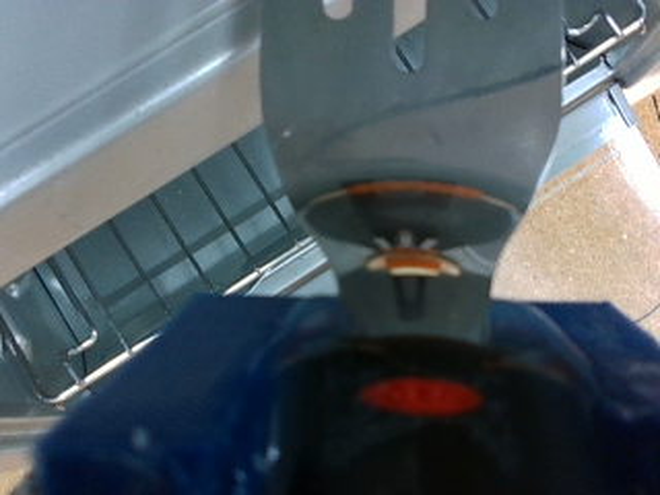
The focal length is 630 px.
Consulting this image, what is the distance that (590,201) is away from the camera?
36.9 centimetres

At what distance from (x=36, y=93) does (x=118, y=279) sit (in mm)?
119

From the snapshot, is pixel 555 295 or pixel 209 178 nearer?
pixel 209 178

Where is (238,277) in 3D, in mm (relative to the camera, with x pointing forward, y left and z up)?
(232, 38, -11)

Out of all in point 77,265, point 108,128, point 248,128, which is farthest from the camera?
point 77,265

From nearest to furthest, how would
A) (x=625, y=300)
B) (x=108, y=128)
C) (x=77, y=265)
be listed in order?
(x=108, y=128)
(x=77, y=265)
(x=625, y=300)

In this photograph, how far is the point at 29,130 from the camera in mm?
124

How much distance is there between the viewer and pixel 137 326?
23.2 centimetres

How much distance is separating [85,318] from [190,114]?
13.4 centimetres

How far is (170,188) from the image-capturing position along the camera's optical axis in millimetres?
233

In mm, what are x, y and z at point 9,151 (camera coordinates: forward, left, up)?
(124, 65, 19)

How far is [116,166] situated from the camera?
0.133 meters

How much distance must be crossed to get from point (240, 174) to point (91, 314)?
0.076 metres

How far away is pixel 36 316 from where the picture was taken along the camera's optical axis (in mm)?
240

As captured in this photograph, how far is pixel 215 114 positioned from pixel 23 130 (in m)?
0.037

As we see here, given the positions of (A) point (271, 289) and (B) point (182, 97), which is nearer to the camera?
(B) point (182, 97)

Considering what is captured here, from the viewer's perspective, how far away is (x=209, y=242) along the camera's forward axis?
0.232 meters

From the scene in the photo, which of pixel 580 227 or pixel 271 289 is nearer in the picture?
pixel 271 289

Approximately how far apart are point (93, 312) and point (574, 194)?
269 mm

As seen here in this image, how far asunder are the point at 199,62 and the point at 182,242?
0.115m

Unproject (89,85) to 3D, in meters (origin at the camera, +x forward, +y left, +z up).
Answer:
(0.125, 0.049, 0.032)

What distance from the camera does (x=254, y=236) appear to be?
0.761 feet

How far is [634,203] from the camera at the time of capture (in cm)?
36.8
